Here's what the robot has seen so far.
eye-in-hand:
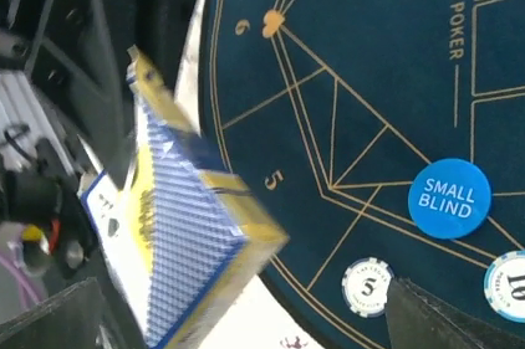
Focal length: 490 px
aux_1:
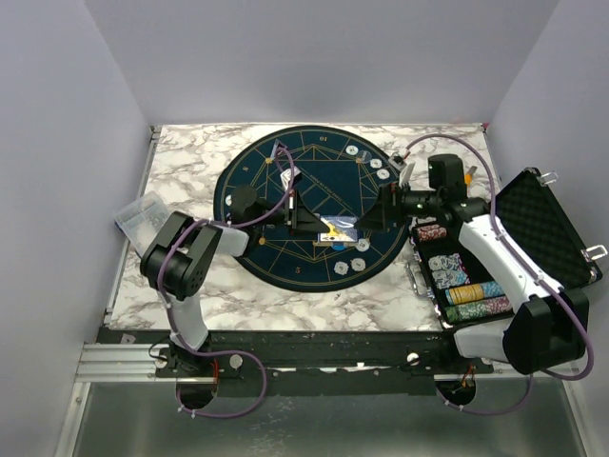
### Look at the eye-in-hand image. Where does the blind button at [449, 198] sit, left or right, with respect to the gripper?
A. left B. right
B

